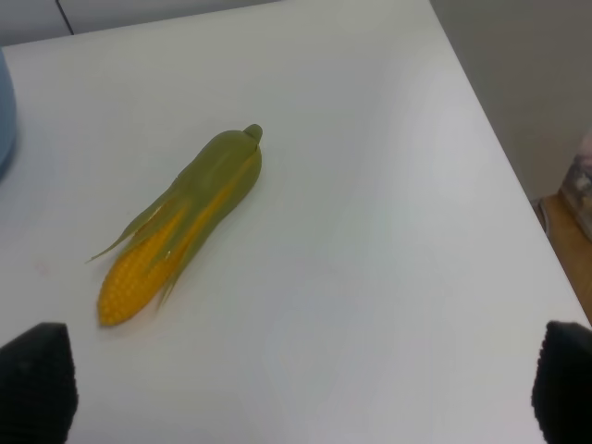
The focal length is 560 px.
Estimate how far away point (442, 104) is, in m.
0.52
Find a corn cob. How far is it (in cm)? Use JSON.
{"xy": [180, 225], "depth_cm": 40.6}
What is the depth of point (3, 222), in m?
0.47
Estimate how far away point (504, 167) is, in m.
0.47
